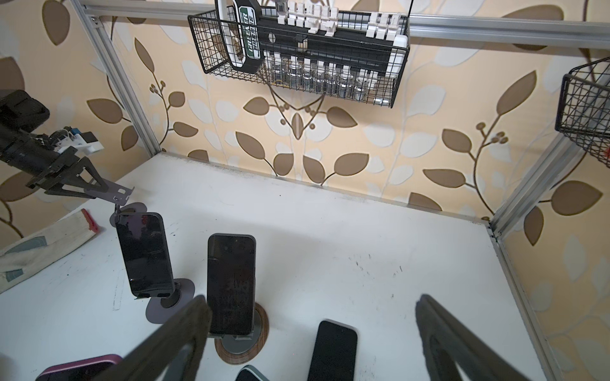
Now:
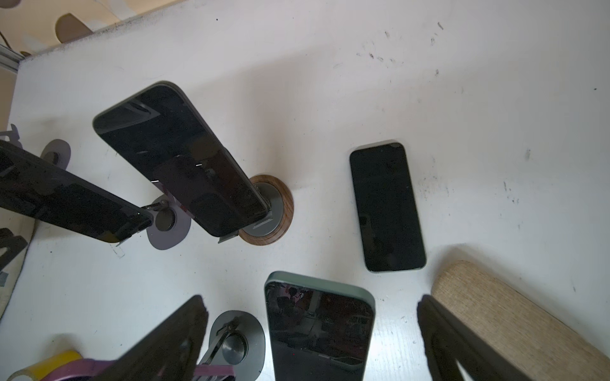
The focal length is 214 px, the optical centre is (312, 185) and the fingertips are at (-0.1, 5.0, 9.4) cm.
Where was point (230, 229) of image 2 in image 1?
[217, 331]
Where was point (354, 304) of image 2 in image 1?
out of view
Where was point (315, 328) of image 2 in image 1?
out of view
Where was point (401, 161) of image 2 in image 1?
[352, 347]
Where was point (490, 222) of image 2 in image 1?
out of view
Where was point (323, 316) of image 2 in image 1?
out of view
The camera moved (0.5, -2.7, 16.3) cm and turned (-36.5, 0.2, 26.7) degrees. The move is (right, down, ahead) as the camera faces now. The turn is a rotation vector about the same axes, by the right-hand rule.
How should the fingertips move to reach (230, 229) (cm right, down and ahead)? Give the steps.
In image 1: (217, 331)
Lens distortion: small, but non-square pixels can throw off triangulation
Estimated depth ≈ 23.6 cm
Right of the camera ≈ -9.1 cm
Down from the camera ≈ 4.6 cm
Offset = (right, down, depth) - fingertips = (-9.1, 4.6, 23.6) - (-0.1, 5.0, 9.4) = (-9.0, -0.4, 14.2) cm
Would closing now pinch that exact spot? no
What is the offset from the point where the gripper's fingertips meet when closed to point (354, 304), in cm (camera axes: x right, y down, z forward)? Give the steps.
In image 1: out of view, so can't triangulate
Estimated depth ≈ 12.5 cm
Right of the camera ≈ 2.5 cm
Down from the camera ≈ 6.6 cm
Offset = (right, down, depth) - fingertips = (2.5, 6.6, 12.5) - (-0.1, 5.0, 9.4) = (2.6, 1.6, 3.1) cm
Would closing now pinch that exact spot? no
